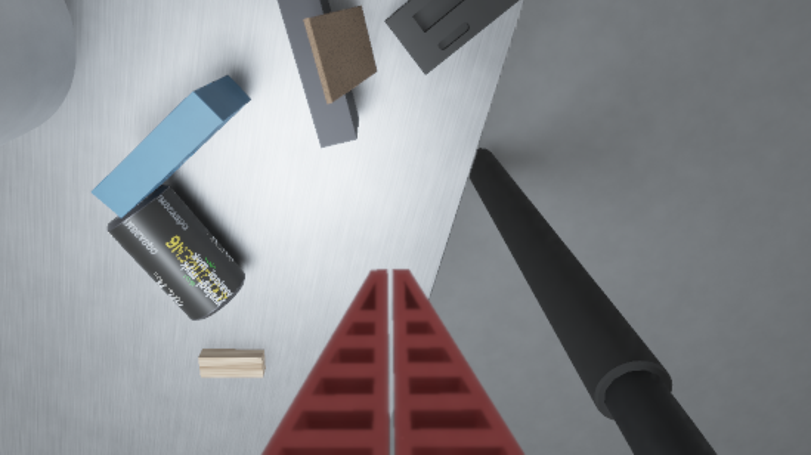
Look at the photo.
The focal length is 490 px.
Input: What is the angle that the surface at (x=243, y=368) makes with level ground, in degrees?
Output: 0
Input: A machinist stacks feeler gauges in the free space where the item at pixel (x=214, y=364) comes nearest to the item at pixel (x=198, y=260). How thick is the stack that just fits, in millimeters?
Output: 74
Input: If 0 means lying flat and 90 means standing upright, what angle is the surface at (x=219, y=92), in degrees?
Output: 90
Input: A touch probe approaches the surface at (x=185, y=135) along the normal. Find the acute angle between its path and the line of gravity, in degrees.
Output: 0
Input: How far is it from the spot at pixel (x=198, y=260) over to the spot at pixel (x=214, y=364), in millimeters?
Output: 159
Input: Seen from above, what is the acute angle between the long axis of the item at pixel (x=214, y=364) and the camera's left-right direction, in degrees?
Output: 3
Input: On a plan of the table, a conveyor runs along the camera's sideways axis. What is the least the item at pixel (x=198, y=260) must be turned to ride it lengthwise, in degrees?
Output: 58
